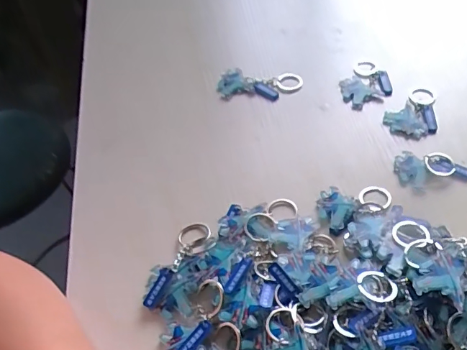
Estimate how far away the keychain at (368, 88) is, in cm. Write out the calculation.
Opposite edges: (341, 94), (388, 73)
Real span ≈ 5.1 cm
Span in pixels = √((388 - 341)² + (94 - 73)²) = 51 px
Focal length ≈ 440 px
Depth = focal length · real span / span in pixels = 440 · 5.1 / 51 = 44.0 cm
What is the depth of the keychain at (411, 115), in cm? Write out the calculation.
Opposite edges: (382, 121), (437, 121)
Real span ≈ 5.1 cm
Span in pixels = 437 - 382 = 55 px
Depth = focal length · real span / span in pixels = 440 · 5.1 / 55 = 40.8 cm
